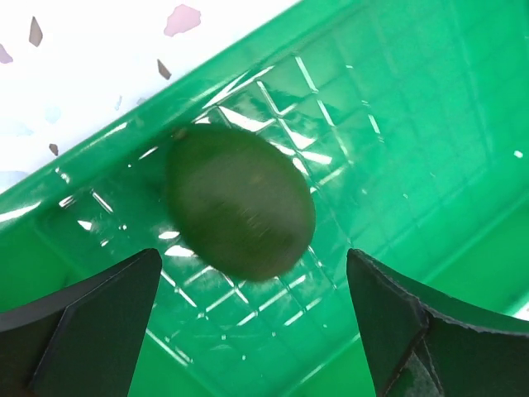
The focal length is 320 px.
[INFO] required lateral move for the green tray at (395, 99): right
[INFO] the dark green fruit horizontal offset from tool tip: left by 0.004 m
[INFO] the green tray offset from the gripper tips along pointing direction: 0.112 m
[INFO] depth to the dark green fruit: 0.142 m
